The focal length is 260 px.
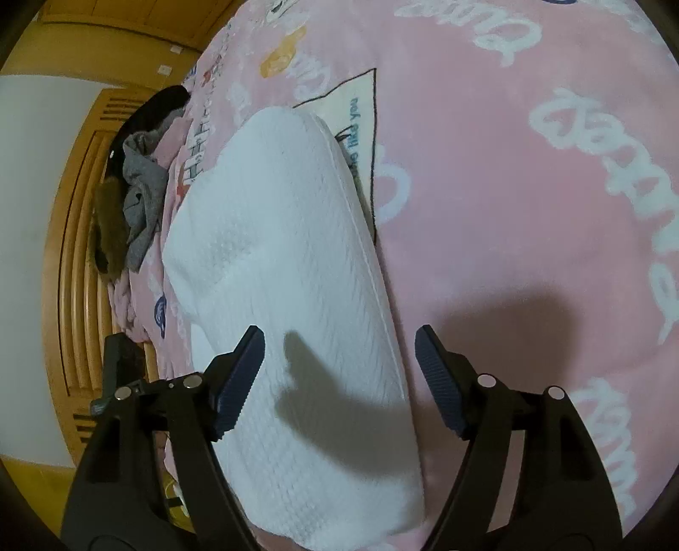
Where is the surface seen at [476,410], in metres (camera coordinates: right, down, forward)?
(0.042, 0.044, 0.063)

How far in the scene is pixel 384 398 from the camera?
0.139 m

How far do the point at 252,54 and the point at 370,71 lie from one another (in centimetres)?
42.4

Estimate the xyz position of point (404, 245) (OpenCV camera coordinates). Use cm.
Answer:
(4.3, -1.3, 17.4)

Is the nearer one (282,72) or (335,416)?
(335,416)

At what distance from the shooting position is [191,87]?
79.7 centimetres

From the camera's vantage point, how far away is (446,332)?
0.148m

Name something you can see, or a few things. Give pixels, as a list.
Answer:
- wooden headboard (76, 254)

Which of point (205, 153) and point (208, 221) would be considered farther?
point (205, 153)

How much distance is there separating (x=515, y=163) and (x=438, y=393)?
0.133 meters

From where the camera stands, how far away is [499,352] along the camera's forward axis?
12.4 cm

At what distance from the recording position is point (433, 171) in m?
0.160

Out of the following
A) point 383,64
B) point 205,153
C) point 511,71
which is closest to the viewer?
point 511,71

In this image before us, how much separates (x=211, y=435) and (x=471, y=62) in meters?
0.252

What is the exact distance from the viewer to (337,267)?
151 mm

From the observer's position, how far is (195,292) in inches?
8.32

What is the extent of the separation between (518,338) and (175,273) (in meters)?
0.301

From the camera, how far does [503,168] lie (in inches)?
5.03
